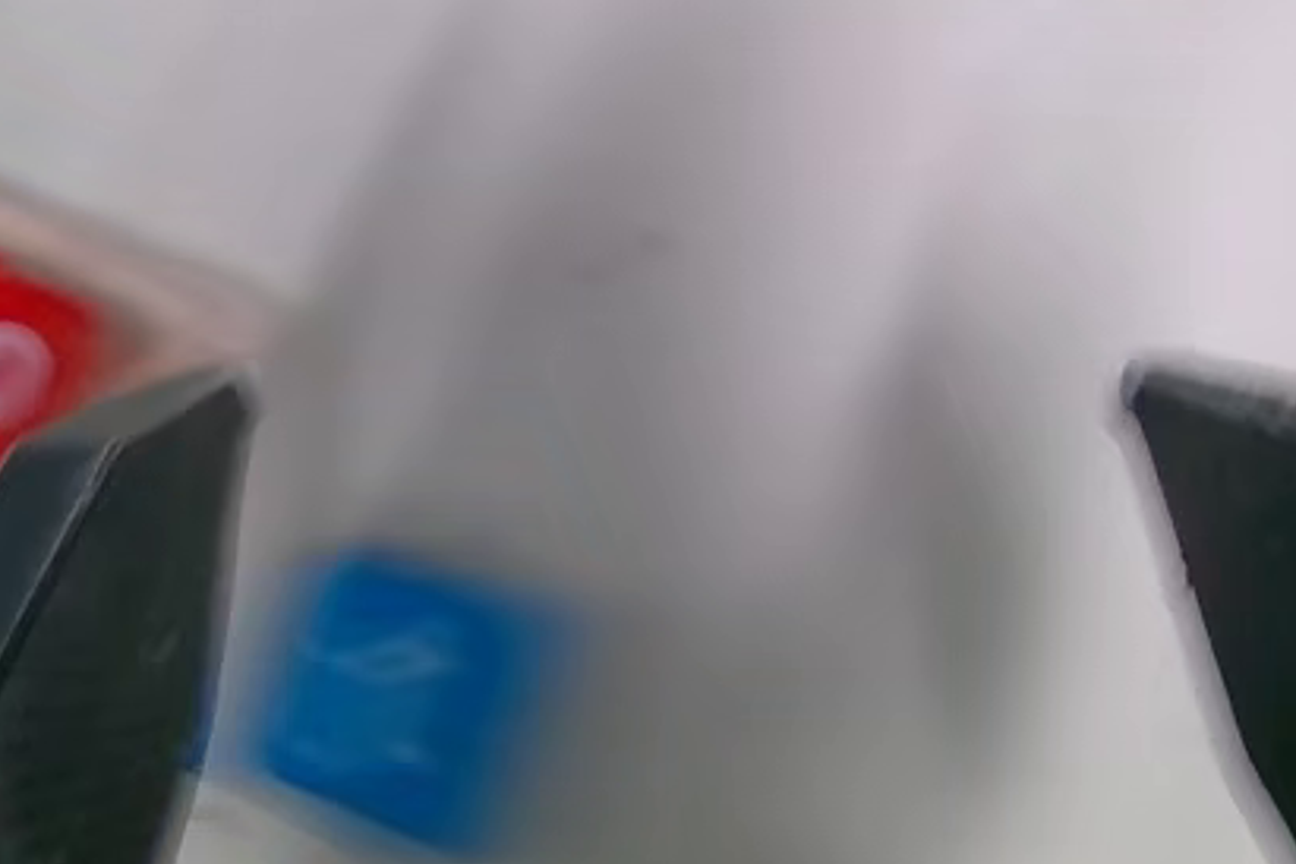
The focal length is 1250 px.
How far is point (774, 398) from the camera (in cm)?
15.5
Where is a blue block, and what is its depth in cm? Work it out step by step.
Location: (398, 701)
Opposite edges: (276, 657), (525, 738)
Apparent size = √((525 - 276)² + (738 - 657)²) = 262 px
Real size ≈ 3.1 cm
Distance = focal length × real size / apparent size = 1250 × 3.1 / 262 = 14.8 cm
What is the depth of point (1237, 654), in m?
0.084
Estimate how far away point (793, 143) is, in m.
0.170
